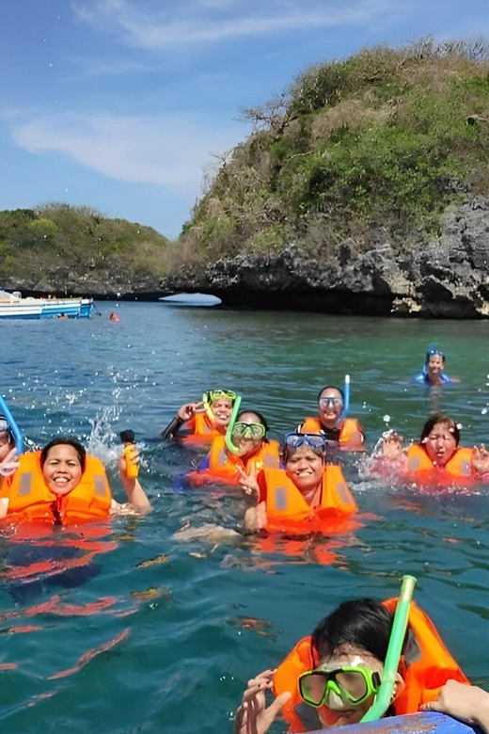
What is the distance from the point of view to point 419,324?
1001 inches

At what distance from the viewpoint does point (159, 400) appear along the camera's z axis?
1206 centimetres

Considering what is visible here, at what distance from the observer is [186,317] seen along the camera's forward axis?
32406 mm

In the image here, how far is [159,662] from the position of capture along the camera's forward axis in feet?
12.3

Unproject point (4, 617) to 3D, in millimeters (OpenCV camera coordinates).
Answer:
(-1340, 1398, 4133)

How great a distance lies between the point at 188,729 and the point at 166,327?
2477cm

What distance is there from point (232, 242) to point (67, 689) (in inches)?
1227

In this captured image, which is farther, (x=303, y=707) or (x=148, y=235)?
(x=148, y=235)

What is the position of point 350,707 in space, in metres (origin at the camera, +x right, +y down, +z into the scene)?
(0.37, 1.19, 2.59)

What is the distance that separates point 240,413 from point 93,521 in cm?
206

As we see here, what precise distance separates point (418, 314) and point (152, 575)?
25.2 m

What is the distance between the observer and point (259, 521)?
17.8ft

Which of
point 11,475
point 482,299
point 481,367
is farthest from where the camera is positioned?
point 482,299

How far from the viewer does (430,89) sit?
31.8 metres

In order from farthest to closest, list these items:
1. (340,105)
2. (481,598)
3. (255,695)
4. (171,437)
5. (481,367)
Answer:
(340,105), (481,367), (171,437), (481,598), (255,695)

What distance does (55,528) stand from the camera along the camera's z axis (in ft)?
17.9

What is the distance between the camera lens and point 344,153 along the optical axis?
30172 mm

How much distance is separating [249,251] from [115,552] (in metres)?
27.4

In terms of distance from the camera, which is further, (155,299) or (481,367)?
(155,299)

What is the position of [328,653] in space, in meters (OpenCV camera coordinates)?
(0.31, 1.06, 2.73)

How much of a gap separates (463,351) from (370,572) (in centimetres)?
1355

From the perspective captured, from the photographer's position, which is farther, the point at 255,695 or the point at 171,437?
the point at 171,437

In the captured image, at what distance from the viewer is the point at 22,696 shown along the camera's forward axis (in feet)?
11.2
